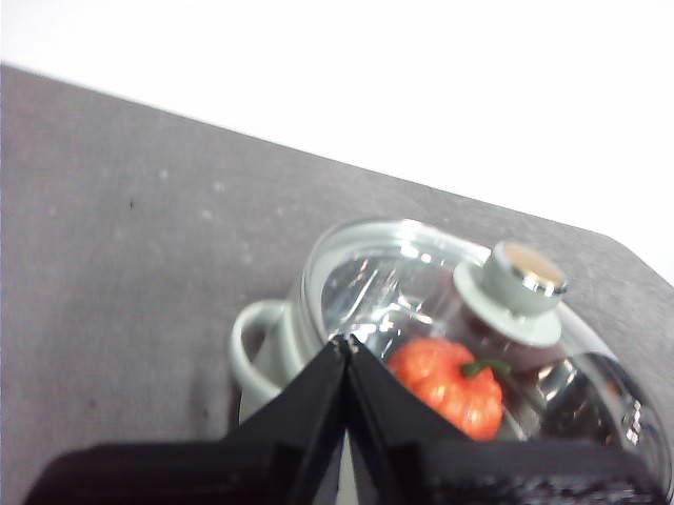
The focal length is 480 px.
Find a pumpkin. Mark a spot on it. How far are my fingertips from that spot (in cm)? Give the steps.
Where the fingertips would meet: pixel (344, 349), depth: about 13.3 cm
Pumpkin: pixel (448, 384), depth: about 30.4 cm
Ahead = object depth - fingertip depth = 30.4 - 13.3 = 17.1 cm
Right of the fingertips: about 6.5 cm
Down from the fingertips: about 5.7 cm
Total distance = sqrt(ahead^2 + right^2 + down^2) = sqrt(17.1^2 + 6.5^2 + 5.7^2) = 19.2 cm
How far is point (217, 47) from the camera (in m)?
0.696
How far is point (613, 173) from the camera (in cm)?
105.0
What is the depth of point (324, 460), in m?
0.095
